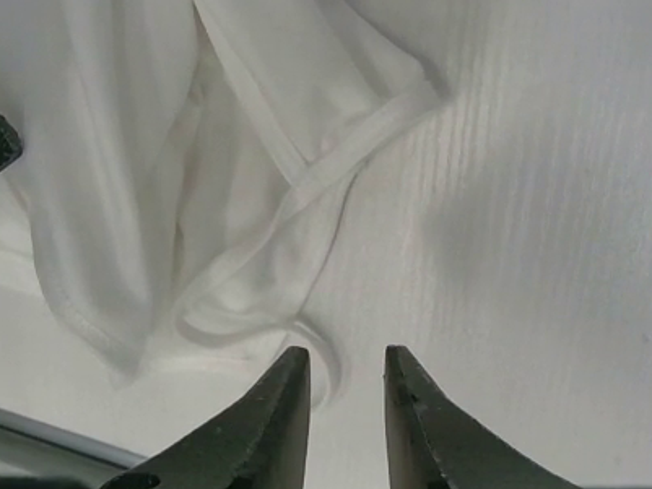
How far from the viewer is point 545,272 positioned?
200 millimetres

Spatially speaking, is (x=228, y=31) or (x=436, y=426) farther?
(x=228, y=31)

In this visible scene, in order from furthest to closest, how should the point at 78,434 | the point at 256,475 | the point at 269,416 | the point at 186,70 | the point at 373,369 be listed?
the point at 78,434, the point at 373,369, the point at 186,70, the point at 269,416, the point at 256,475

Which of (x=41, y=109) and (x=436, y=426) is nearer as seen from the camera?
(x=436, y=426)

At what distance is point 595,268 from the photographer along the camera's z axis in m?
0.194

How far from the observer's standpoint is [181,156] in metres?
0.226

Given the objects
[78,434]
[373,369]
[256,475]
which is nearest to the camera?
[256,475]

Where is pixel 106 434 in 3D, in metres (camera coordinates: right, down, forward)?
(-0.098, 0.086, 0.288)

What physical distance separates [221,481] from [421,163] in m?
0.151

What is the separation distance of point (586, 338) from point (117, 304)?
0.477 feet

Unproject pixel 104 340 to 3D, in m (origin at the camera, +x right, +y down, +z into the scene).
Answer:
(-0.064, 0.028, 0.186)

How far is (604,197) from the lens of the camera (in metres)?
0.189

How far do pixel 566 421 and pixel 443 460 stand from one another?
0.487 ft

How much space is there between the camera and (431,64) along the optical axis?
0.651 ft

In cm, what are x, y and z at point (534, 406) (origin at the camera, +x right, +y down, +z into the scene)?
(7.2, 5.6, 21.3)

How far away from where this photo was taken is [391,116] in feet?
0.613

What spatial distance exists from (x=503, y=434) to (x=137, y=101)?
16.2cm

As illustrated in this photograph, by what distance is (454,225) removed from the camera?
208 millimetres

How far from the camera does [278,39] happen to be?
18.8cm

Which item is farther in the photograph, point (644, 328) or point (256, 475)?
point (644, 328)

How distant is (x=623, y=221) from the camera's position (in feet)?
0.618

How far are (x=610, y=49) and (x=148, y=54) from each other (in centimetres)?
13.4

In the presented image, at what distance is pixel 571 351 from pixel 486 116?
8.1 cm
